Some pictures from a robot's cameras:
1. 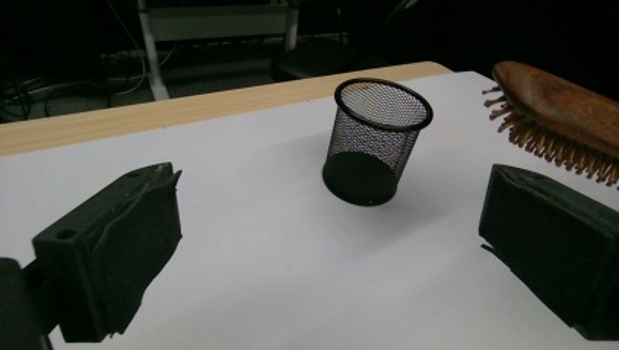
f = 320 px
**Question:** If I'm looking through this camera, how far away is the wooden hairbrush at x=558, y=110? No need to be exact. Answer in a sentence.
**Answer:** It's 18 cm away.

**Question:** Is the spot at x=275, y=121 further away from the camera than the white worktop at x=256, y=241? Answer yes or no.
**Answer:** yes

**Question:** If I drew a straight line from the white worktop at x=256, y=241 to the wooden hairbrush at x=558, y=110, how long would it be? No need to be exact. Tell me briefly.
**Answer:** Estimated: 23 cm.

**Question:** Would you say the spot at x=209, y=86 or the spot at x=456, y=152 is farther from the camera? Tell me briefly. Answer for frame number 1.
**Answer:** Looks like the spot at x=209, y=86.

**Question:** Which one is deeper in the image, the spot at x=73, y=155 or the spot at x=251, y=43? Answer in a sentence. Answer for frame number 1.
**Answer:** That's the spot at x=251, y=43.

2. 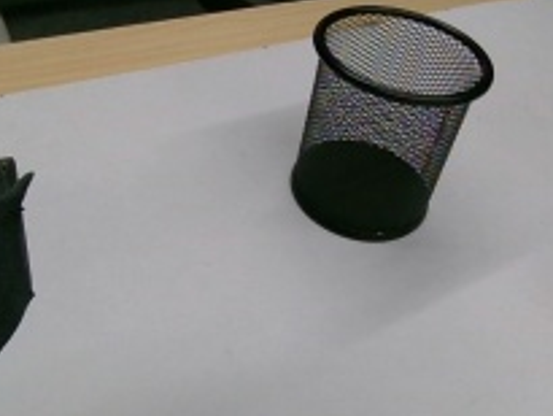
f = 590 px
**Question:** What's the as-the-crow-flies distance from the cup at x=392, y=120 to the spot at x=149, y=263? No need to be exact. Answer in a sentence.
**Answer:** It comes to 14 cm.

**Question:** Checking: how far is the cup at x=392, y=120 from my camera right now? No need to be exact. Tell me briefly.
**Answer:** 27 cm, roughly.

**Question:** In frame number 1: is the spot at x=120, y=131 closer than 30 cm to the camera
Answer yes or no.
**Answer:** no

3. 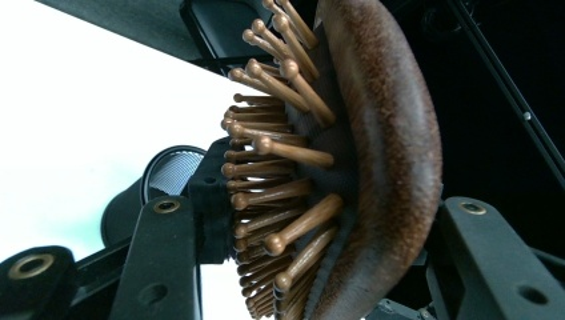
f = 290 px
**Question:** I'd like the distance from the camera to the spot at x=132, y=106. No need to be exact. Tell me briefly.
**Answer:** 34 cm or so.

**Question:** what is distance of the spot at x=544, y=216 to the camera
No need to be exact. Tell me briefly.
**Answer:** 89 cm, roughly.

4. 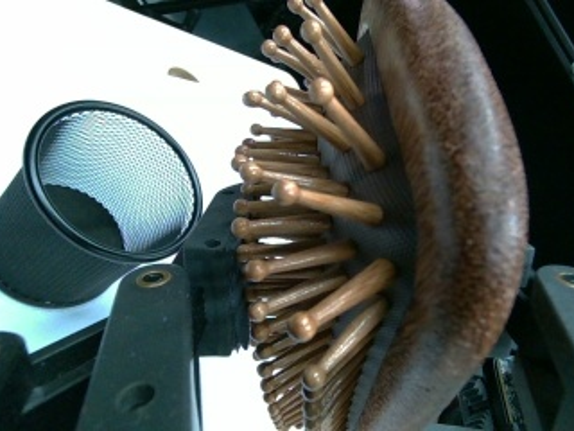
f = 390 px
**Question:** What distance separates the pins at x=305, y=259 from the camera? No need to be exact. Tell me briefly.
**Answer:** Somewhere near 8 cm.

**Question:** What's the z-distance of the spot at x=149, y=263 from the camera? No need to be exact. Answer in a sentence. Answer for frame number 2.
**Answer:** It's roughly 30 cm from the lens.

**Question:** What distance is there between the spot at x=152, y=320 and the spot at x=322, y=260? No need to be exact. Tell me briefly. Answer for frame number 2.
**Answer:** Looks like 9 cm.

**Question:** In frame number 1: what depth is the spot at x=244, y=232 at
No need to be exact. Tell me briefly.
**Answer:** About 28 cm.

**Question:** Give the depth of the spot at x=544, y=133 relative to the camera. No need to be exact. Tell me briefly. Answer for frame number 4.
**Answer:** About 99 cm.

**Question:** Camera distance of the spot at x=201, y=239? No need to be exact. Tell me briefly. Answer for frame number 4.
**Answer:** Roughly 9 cm from the viewpoint.

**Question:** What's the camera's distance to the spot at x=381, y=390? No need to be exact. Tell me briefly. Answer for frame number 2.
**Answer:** Close to 26 cm.

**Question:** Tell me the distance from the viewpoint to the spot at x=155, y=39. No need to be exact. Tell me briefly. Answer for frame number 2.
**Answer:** Depth: 49 cm.

